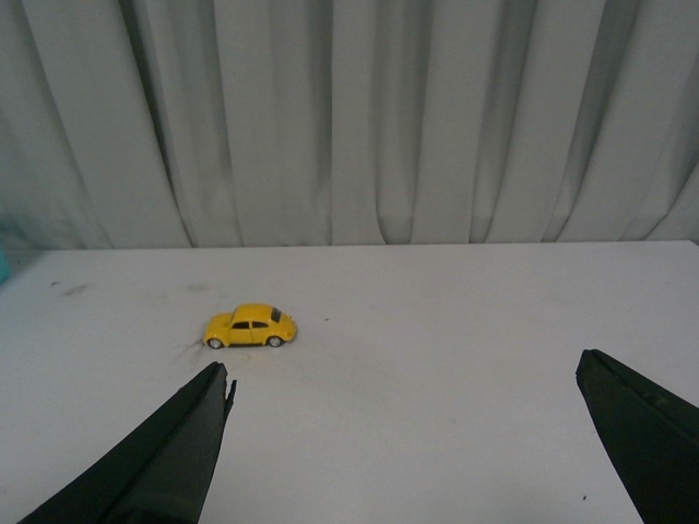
From this vantage point, how far off is the point at (28, 432)? I need it in centimetres. Return JSON. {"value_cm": 40.1}
How far back from the lens is the point at (630, 240)? I need it in centimetres. Return JSON. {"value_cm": 74.9}
Please tell me whether the point at (483, 356) or the point at (436, 296) is farther from the camera. Return JSON. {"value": "point at (436, 296)"}
how far is it the point at (436, 296) to the point at (483, 356)
I need it in centimetres. Return JSON. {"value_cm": 13.5}
How far does the point at (674, 35) sit from the point at (630, 240)? I need it in centimetres. Return JSON. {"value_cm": 34.3}
depth from camera for the point at (674, 35)
I need it in centimetres. Return JSON. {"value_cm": 51.6}
how far away is the point at (28, 432) from the point at (24, 108)
I need it in centimetres. Return JSON. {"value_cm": 41.0}
Range to the point at (24, 108)? I need it in centimetres. Return JSON. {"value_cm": 55.6}
